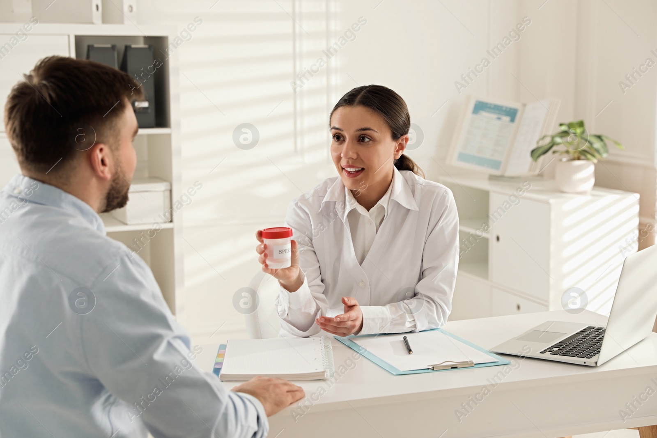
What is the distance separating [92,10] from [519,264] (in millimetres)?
2613

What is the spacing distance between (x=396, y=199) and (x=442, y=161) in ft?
6.98

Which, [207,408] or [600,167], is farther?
[600,167]

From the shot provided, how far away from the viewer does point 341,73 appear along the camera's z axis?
12.8 feet

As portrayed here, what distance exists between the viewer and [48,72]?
1143 mm

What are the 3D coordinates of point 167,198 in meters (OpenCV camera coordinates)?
(-0.78, -0.10, 3.08)

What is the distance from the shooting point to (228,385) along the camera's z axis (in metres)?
1.51

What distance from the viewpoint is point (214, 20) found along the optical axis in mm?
3617

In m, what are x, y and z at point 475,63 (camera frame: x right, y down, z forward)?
(0.97, -1.03, 4.17)

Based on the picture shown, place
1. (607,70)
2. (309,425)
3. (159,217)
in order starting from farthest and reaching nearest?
(607,70) → (159,217) → (309,425)

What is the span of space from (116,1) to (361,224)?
2.02 meters

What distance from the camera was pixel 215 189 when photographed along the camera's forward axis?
372cm

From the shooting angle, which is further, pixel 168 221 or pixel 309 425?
pixel 168 221

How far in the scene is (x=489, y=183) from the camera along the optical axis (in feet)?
12.6

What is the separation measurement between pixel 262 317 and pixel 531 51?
2.94 m

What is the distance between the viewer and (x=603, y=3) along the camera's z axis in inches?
147

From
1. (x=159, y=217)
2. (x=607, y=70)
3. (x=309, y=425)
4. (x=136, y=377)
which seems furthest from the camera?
(x=607, y=70)

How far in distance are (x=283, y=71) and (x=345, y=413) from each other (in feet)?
8.90

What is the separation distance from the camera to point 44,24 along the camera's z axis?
2760mm

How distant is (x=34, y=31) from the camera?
2.75 m

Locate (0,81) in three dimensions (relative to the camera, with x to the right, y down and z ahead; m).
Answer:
(-1.43, -0.60, 2.75)

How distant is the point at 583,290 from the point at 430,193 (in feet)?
5.36

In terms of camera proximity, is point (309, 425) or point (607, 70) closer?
point (309, 425)
